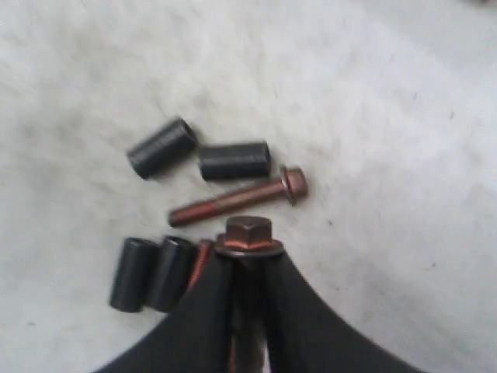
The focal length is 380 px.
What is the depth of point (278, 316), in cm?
8.3
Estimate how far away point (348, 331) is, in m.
0.073
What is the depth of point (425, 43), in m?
0.184
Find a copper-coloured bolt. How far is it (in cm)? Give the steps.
Location: (206, 245)
Opposite edges: (187, 288), (208, 240)
Size in pixels = √((208 - 187)² + (288 - 240)²) = 52 px
Physical size ≈ 2.6 cm
Depth = focal length × physical size / size in pixels = 380 × 2.6 / 52 = 19.0 cm
